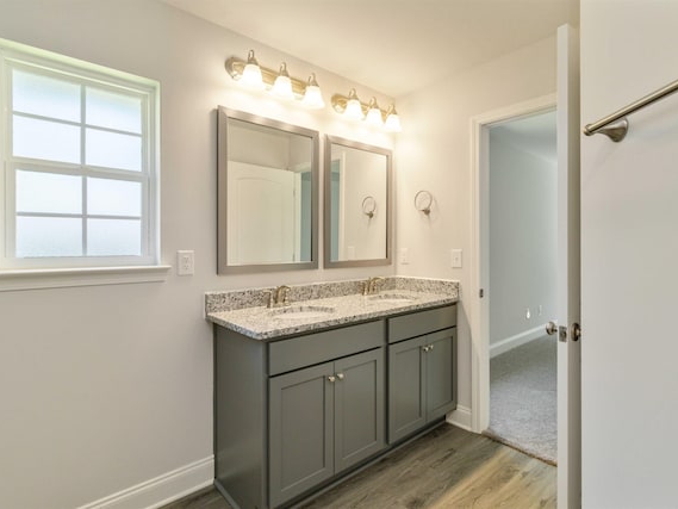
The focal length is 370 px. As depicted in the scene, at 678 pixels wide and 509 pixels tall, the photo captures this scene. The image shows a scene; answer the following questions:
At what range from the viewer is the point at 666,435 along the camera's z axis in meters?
0.76

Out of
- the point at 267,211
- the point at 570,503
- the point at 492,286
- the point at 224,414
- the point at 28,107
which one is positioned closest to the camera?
the point at 570,503

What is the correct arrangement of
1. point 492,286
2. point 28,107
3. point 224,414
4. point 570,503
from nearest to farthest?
point 570,503
point 28,107
point 224,414
point 492,286

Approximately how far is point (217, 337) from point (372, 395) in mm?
884

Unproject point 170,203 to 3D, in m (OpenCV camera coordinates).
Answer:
(-0.83, -0.25, 1.81)

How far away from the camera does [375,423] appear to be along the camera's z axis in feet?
6.64

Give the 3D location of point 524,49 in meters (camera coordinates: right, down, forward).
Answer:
(1.12, -1.23, 2.22)

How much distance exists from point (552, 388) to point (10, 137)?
3859 mm

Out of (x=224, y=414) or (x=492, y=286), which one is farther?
(x=492, y=286)

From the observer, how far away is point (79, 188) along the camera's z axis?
5.39 ft

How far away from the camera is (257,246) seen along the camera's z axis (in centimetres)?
215

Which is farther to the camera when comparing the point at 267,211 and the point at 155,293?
the point at 267,211

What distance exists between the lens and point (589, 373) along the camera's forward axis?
37.1 inches

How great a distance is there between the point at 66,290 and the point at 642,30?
2050 millimetres

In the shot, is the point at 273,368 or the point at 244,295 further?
the point at 244,295

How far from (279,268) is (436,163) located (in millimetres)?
1369

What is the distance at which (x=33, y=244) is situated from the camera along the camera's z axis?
5.05 ft

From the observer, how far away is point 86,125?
1.66 metres

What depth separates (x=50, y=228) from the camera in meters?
1.58

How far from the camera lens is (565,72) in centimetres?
105

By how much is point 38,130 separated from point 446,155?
229 cm

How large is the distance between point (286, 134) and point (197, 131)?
0.56 meters

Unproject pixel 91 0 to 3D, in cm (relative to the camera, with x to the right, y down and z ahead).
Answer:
(-107, -109, 159)
